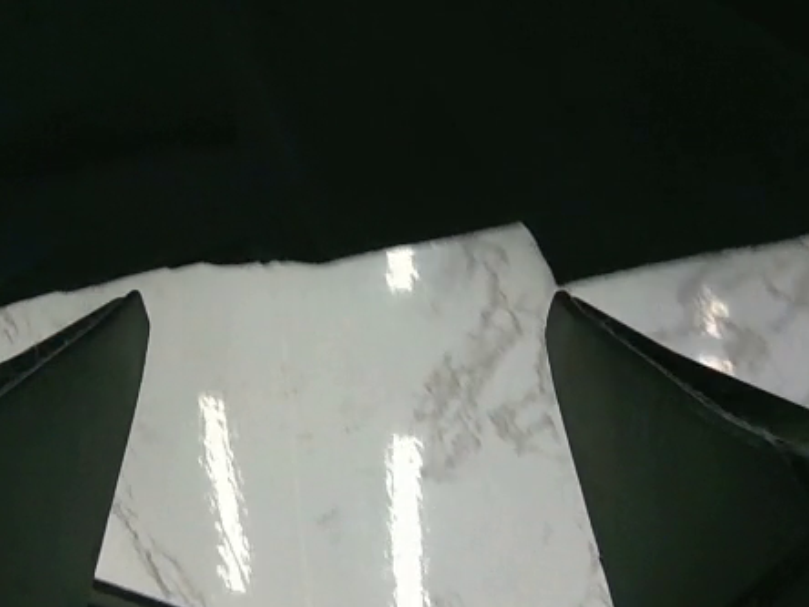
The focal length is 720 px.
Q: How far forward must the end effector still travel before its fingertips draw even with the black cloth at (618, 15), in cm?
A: Something like 6.5 cm.
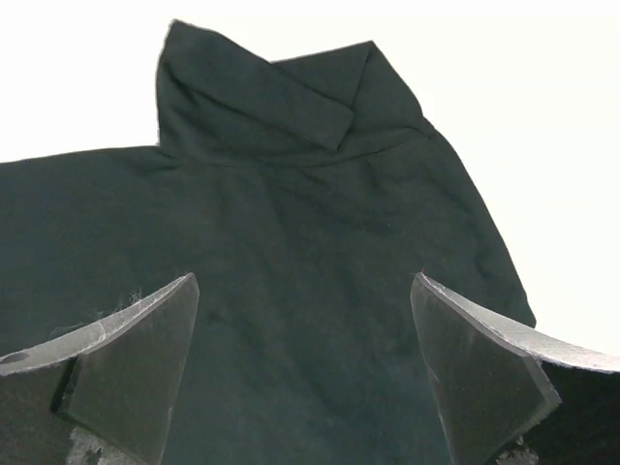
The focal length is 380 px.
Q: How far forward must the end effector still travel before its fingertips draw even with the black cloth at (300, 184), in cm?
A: Something like 16.6 cm.
